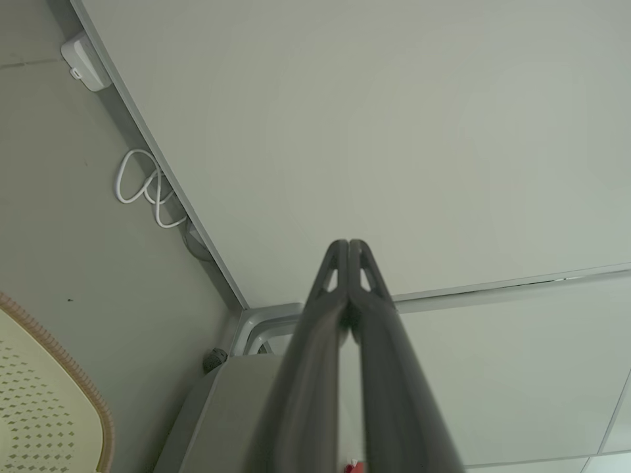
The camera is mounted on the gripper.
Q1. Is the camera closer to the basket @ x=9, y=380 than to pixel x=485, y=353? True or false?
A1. True.

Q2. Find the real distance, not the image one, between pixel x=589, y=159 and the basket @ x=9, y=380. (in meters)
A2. Approximately 1.021 m.

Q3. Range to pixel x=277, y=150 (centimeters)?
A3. Approximately 69.7 cm.

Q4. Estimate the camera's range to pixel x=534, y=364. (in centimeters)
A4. Approximately 99.0 cm.

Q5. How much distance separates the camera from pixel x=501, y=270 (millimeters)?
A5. Approximately 805 mm.

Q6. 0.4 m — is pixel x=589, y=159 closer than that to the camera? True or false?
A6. False.

